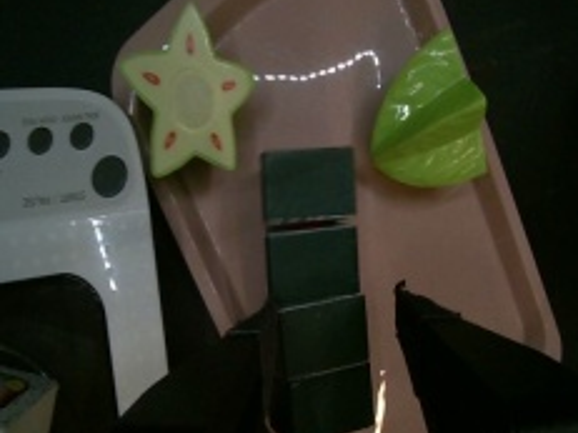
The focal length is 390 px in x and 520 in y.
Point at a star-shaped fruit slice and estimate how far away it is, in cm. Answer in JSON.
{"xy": [186, 101], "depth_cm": 14.8}
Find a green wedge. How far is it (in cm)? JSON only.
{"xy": [431, 121], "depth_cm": 15.8}
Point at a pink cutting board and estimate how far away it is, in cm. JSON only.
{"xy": [489, 281], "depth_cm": 20.5}
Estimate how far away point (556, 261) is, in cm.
21.4
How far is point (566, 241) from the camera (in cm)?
21.4
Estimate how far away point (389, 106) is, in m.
0.166
